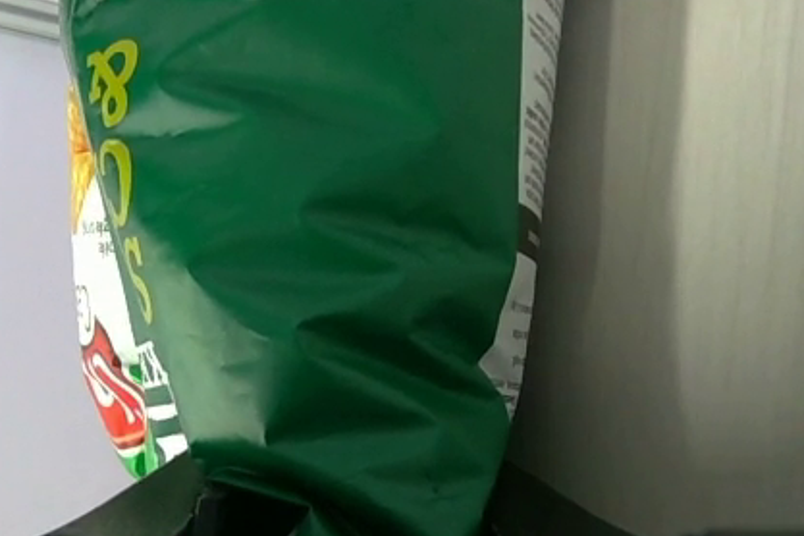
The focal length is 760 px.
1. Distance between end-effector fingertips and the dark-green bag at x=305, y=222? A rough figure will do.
around 0.07 m
